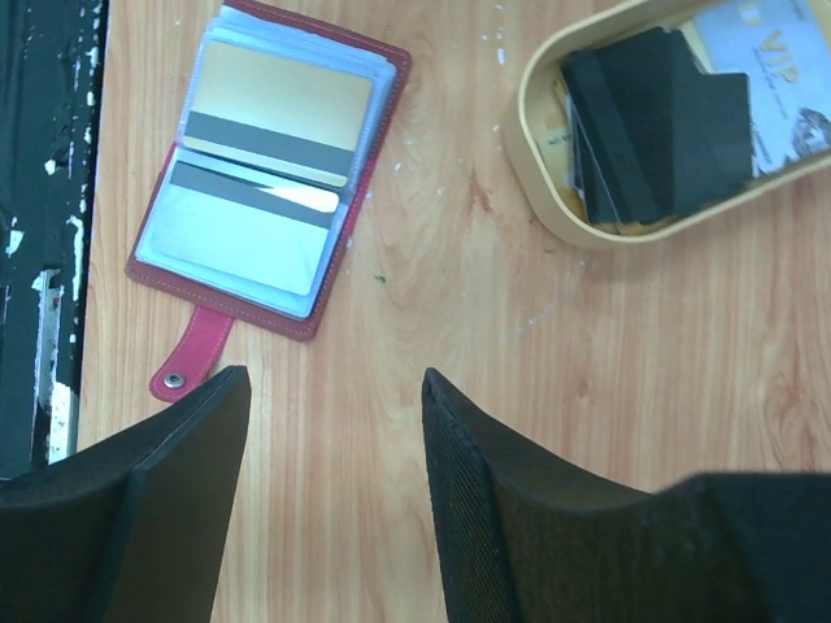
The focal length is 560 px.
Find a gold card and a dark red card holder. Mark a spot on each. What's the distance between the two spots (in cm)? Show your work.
Gold card: at (278, 109), depth ≈ 27.7 cm
Dark red card holder: at (221, 308), depth ≈ 28.7 cm
Offset across the image ≈ 10.3 cm
Depth offset = 28.7 − 27.7 = 1.0 cm
Straight-line distance = √(offset across the image² + depth offset²) = √(10.3² + 1.0²) = 10.3 cm
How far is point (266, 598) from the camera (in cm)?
28.6
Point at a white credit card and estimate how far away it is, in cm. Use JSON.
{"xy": [764, 39], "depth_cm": 27.0}
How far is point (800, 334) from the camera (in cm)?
28.0
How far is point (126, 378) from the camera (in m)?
0.293
